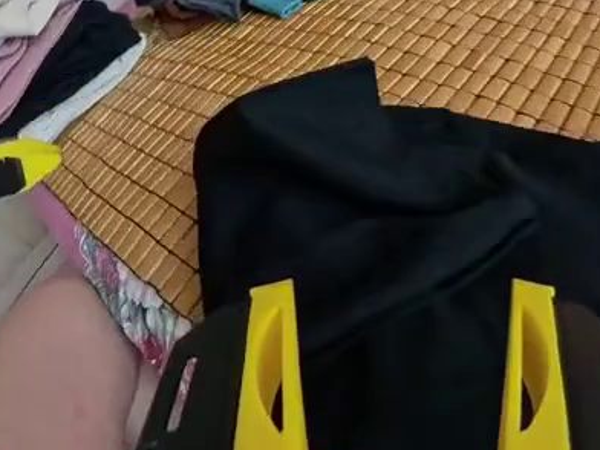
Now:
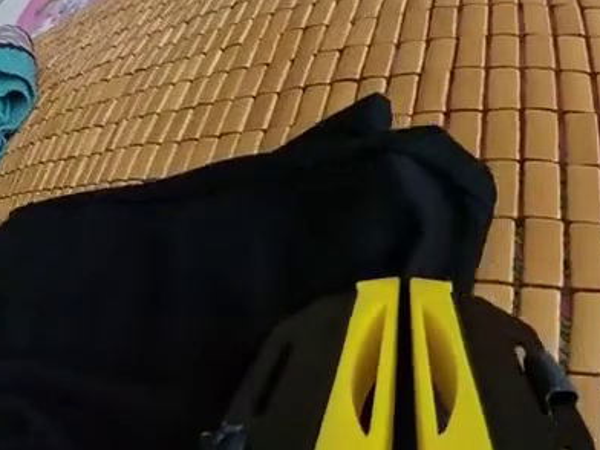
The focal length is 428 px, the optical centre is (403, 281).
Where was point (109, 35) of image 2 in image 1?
out of view
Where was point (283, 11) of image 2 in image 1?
out of view
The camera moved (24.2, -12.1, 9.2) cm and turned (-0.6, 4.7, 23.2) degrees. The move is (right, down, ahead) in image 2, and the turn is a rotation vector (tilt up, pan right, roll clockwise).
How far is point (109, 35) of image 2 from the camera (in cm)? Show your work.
Match in image 1: out of view, so can't triangulate
Depth ≈ 50.8 cm
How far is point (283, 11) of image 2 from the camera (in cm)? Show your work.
Match in image 1: out of view, so can't triangulate
Depth ≈ 37.8 cm
